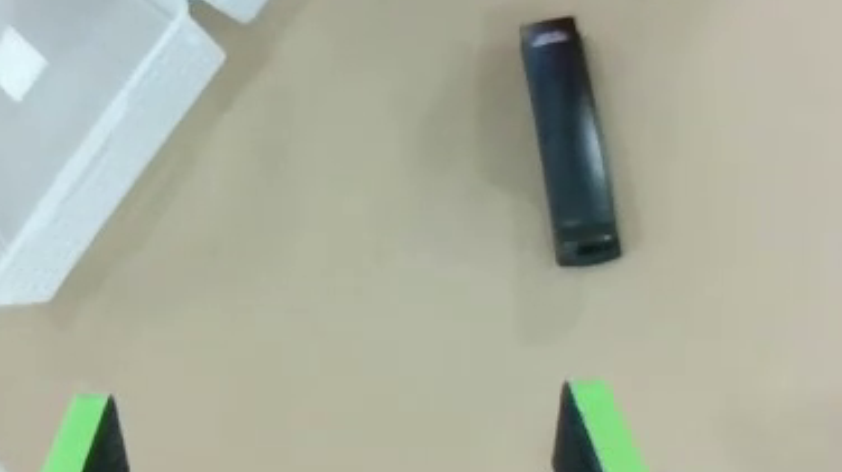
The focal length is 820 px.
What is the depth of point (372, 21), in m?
0.454
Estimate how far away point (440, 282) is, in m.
0.413
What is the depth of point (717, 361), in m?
0.359
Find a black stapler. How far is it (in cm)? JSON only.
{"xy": [572, 142], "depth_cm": 36.3}
